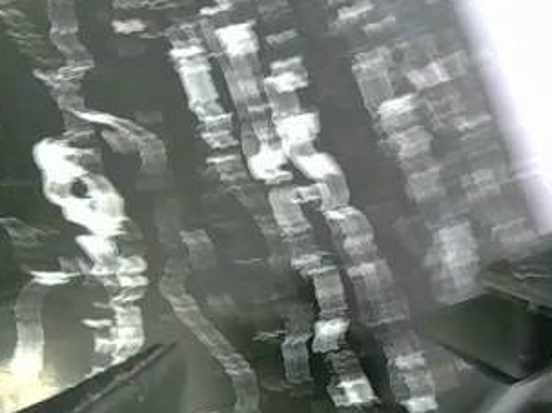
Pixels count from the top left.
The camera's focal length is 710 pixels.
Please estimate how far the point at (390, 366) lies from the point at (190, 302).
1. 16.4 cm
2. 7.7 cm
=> 1
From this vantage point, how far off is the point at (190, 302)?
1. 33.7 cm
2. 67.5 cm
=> 1
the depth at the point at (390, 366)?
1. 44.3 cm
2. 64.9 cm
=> 1
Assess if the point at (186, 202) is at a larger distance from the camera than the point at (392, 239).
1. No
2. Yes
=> 1
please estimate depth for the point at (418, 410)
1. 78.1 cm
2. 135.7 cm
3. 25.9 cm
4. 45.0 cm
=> 4
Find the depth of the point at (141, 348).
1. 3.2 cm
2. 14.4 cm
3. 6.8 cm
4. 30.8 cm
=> 4
